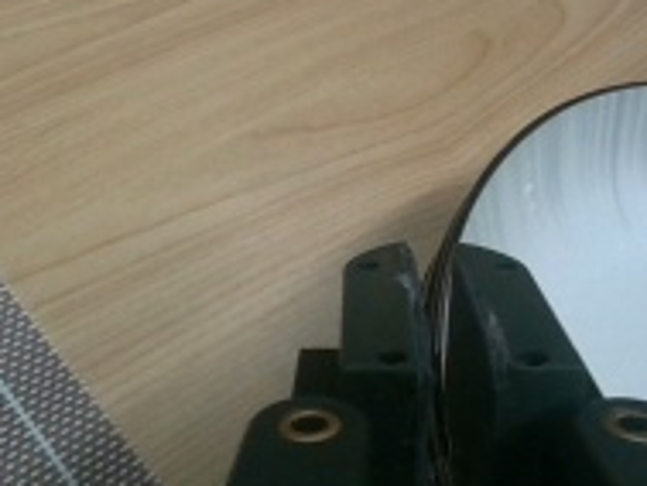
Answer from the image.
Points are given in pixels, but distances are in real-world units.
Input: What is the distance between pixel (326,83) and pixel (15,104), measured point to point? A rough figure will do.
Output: Around 8 cm
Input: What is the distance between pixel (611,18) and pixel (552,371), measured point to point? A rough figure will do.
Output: Around 24 cm
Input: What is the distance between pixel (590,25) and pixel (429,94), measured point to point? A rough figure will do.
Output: Around 8 cm
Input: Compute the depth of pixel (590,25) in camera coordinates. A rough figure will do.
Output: Around 27 cm
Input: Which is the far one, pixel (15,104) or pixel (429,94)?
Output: Pixel (429,94)
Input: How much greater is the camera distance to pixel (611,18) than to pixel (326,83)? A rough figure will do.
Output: Around 5 cm
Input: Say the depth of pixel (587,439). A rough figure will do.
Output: Around 7 cm
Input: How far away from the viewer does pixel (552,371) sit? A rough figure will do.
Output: Around 8 cm
